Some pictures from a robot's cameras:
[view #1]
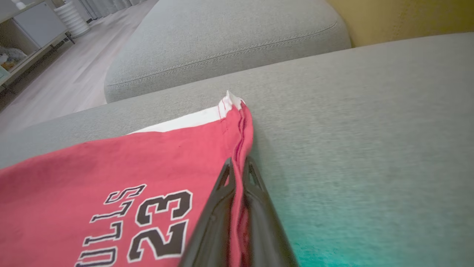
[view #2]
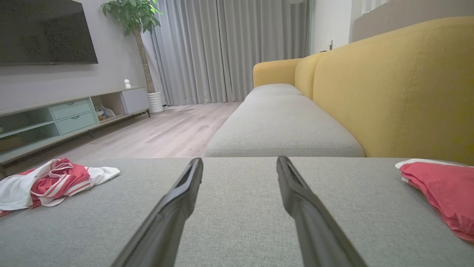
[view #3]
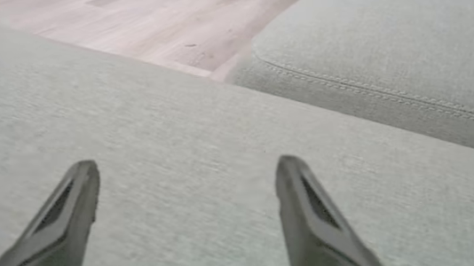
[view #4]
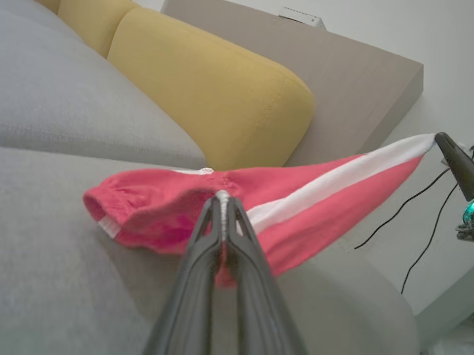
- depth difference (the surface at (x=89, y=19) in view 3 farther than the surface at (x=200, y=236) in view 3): 1361 millimeters.
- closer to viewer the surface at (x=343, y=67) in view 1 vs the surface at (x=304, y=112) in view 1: The surface at (x=304, y=112) in view 1.
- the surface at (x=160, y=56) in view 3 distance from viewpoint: 1298 millimeters.
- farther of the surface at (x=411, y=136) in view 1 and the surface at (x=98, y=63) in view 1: The surface at (x=98, y=63) in view 1.
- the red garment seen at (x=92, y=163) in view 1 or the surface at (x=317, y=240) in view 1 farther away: The red garment seen at (x=92, y=163) in view 1.
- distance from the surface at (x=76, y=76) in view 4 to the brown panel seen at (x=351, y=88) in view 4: 853 millimeters.
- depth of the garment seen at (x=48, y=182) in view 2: 377 millimeters.
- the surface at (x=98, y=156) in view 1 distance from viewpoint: 133 millimeters.
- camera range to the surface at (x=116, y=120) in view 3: 241 millimeters.
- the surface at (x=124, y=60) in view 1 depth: 396 millimeters.
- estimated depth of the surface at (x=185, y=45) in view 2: 3538 millimeters.
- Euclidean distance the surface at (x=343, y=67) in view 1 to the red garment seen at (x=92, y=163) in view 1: 236 millimeters.
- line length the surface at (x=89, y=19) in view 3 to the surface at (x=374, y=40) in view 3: 1292 millimeters.
